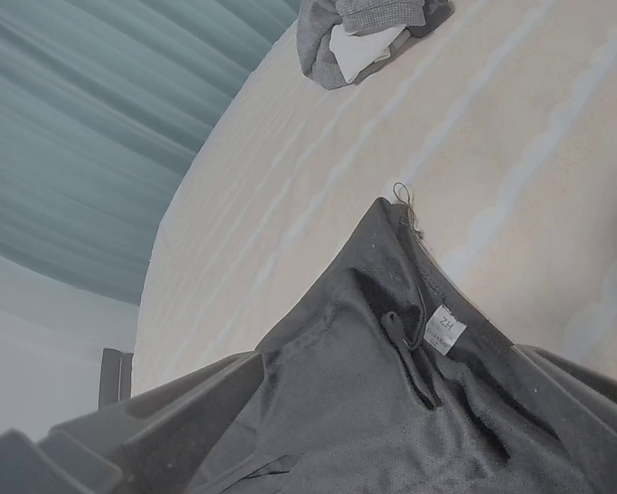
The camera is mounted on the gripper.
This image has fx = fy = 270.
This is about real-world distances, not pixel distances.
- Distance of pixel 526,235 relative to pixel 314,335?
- 16.2 cm
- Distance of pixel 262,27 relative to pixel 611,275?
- 162.8 cm
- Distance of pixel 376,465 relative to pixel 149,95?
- 177.4 cm
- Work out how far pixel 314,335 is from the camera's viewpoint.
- 20.7 cm
